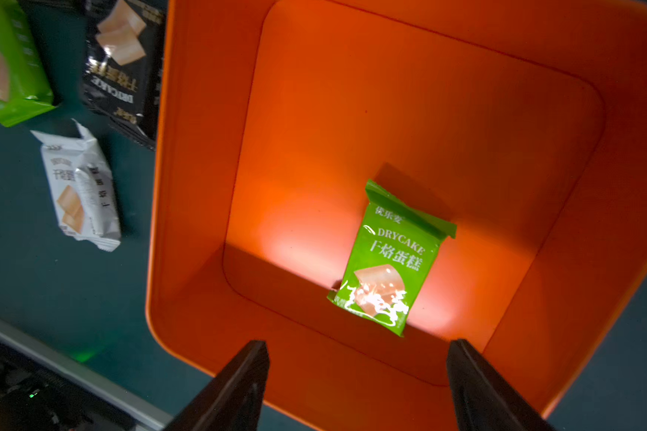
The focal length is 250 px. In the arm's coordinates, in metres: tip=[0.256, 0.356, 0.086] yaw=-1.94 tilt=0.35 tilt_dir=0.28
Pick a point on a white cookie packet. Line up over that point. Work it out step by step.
White cookie packet: at (79, 176)
Spot straight below the gripper: (377, 291)
Gap right in the image ~ -0.210 m
Gap up in the image ~ 0.059 m
Image right, in the arm's axes = (cos(yaw), sin(yaw)) = (cos(-1.94), sin(-1.94)) = (-0.361, -0.933)
Image up, in the arm's axes = (-sin(yaw), cos(yaw)) = (0.933, -0.361)
Move = gap right * image right + gap up * image up = -0.210 * (-0.361, -0.933) + 0.059 * (0.933, -0.361) = (0.131, 0.175) m
New position = tip + move = (0.256, 0.356) + (0.131, 0.175) = (0.387, 0.531) m
Distance to move = sqrt(0.131**2 + 0.175**2) = 0.219 m
Lined up to begin with (within 0.02 m)? 0.219 >= 0.02, so no
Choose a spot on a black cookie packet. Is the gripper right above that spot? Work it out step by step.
Black cookie packet: at (126, 24)
Spot straight below the gripper: (377, 291)
Gap right in the image ~ -0.150 m
Gap up in the image ~ 0.144 m
Image right, in the arm's axes = (cos(yaw), sin(yaw)) = (cos(-1.94), sin(-1.94)) = (-0.361, -0.933)
Image up, in the arm's axes = (-sin(yaw), cos(yaw)) = (0.933, -0.361)
Move = gap right * image right + gap up * image up = -0.150 * (-0.361, -0.933) + 0.144 * (0.933, -0.361) = (0.189, 0.088) m
New position = tip + move = (0.256, 0.356) + (0.189, 0.088) = (0.445, 0.444) m
Distance to move = sqrt(0.189**2 + 0.088**2) = 0.208 m
Lined up (within 0.02 m)? 0.208 >= 0.02, so no
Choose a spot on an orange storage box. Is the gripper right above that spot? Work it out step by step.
Orange storage box: at (519, 112)
Spot straight below the gripper: (377, 291)
Gap right in the image ~ 0.070 m
Gap up in the image ~ 0.094 m
Image right, in the arm's axes = (cos(yaw), sin(yaw)) = (cos(-1.94), sin(-1.94)) = (-0.361, -0.933)
Image up, in the arm's axes = (-sin(yaw), cos(yaw)) = (0.933, -0.361)
Move = gap right * image right + gap up * image up = 0.070 * (-0.361, -0.933) + 0.094 * (0.933, -0.361) = (0.062, -0.099) m
New position = tip + move = (0.256, 0.356) + (0.062, -0.099) = (0.318, 0.257) m
Distance to move = sqrt(0.062**2 + (-0.099)**2) = 0.117 m
Lined up (within 0.02 m)? 0.117 >= 0.02, so no
